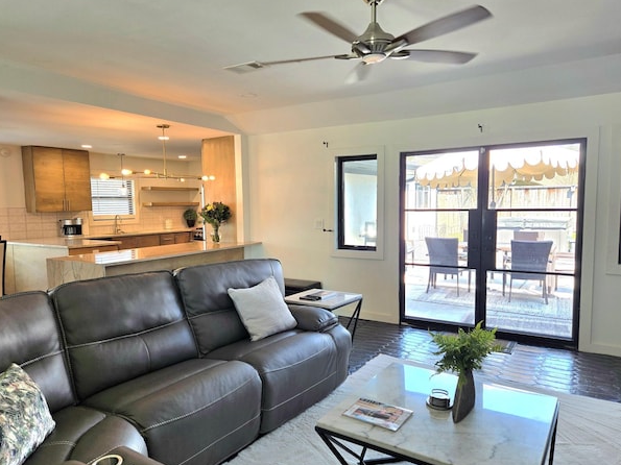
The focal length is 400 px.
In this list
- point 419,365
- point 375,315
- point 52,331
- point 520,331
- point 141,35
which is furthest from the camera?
point 375,315

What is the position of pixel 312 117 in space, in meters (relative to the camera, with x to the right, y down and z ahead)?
(0.03, -1.45, 5.11)

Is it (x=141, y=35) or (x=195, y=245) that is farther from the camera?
(x=195, y=245)

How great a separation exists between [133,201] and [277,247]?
384cm

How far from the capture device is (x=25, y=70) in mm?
3444

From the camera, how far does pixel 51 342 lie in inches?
79.4

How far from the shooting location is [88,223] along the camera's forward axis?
23.9ft

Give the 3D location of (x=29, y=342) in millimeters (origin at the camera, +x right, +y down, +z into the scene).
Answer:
(-1333, 523, 1921)

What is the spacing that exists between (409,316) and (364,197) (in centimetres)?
158

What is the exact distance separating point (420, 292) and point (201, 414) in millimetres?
3469

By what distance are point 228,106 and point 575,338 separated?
15.0ft

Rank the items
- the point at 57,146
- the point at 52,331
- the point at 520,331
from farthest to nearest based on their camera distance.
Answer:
the point at 57,146
the point at 520,331
the point at 52,331

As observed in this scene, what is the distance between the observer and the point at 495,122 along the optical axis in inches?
168

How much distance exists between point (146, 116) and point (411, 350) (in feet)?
12.4

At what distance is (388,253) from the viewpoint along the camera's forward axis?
4973 millimetres

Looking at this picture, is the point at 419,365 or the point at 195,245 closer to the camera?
the point at 419,365

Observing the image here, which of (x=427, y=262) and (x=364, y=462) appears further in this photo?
(x=427, y=262)

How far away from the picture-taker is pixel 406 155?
485 centimetres

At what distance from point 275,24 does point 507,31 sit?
5.27ft

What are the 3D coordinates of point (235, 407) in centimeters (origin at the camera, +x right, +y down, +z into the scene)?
(-41, 95, 218)

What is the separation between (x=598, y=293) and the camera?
3.87 m

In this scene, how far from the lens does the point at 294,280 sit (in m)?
5.56

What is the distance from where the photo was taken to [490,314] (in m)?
4.51
